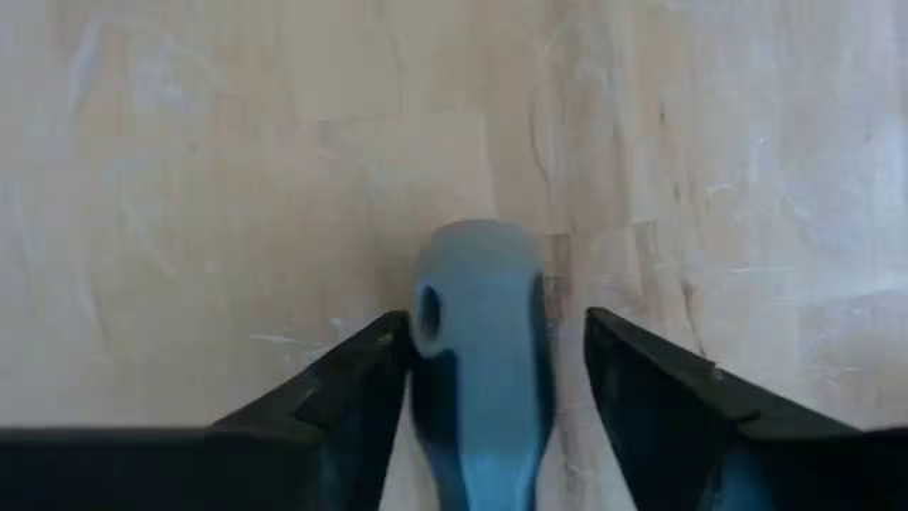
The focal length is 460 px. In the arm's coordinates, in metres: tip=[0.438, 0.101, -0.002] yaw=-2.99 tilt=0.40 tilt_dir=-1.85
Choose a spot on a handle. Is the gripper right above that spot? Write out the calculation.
Handle: at (480, 354)
Spot straight below the gripper: (496, 330)
Gap right in the image ≈ -0.007 m
Gap up in the image ≈ -0.002 m
Image right, in the arm's axes = (cos(yaw), sin(yaw)) = (cos(-2.99), sin(-2.99)) = (-0.989, -0.151)
Image up, in the arm's axes = (-sin(yaw), cos(yaw)) = (0.151, -0.989)
Move = gap right × image right + gap up × image up = -0.007 × (-0.989, -0.151) + (-0.002) × (0.151, -0.989) = (0.007, 0.003) m
New position = tip + move = (0.438, 0.101) + (0.007, 0.003) = (0.445, 0.104) m
Distance to move = √(0.007² + 0.003²) = 0.008 m
Lined up (within 0.02 m)? 0.008 < 0.02, so yes
